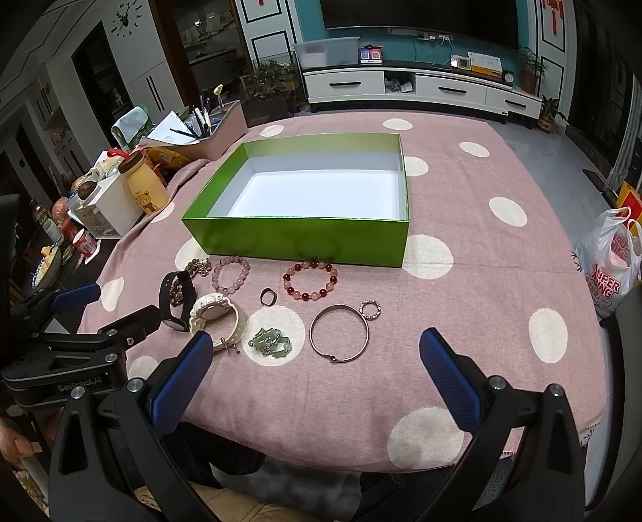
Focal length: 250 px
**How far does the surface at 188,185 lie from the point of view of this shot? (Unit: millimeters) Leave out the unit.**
486

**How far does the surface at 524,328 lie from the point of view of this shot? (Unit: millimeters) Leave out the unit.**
195

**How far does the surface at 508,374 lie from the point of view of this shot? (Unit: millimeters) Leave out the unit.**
173

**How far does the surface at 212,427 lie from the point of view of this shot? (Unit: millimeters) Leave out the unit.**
195

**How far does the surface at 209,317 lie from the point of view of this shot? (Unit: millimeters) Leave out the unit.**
260

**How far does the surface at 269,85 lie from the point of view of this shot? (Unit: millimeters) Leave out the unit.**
1625

